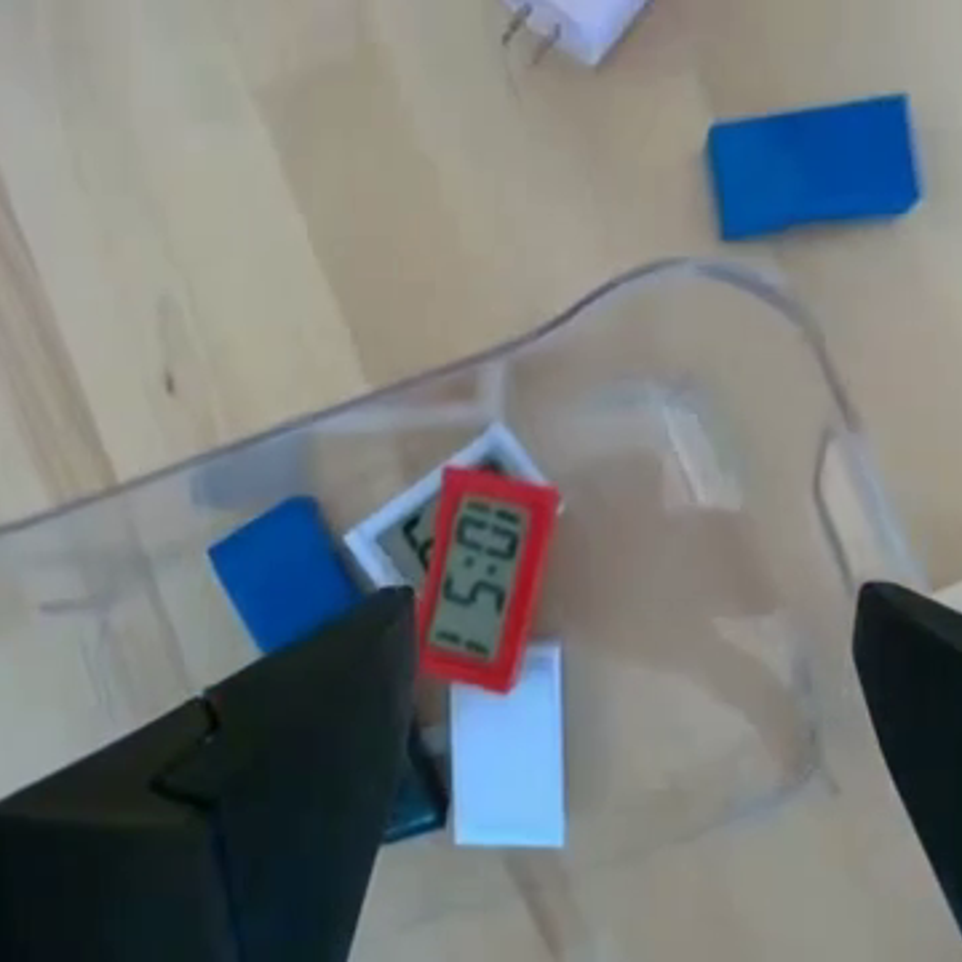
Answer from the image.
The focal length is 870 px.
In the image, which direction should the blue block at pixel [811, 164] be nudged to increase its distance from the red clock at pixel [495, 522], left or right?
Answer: Right
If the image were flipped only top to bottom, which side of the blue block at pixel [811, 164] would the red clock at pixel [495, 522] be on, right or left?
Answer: Left
